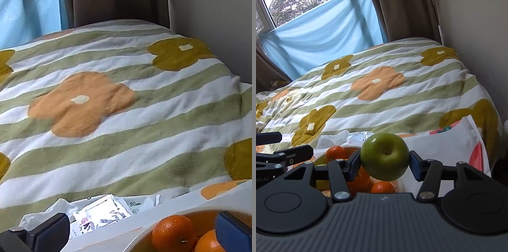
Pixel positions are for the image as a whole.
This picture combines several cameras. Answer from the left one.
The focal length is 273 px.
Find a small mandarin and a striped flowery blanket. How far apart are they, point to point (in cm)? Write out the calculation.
Small mandarin: pixel (173, 236), depth: about 21.7 cm
Striped flowery blanket: pixel (81, 107), depth: about 70.5 cm
Difference in the image plane: about 27.1 cm
Depth difference = 70.5 - 21.7 = 48.8 cm
Straight-line distance = sqrt(difference in the image plane^2 + depth difference^2) = sqrt(27.1^2 + 48.8^2) = 55.8 cm
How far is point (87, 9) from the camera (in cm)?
114.2
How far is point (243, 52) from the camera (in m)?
0.931
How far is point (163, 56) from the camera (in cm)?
87.3
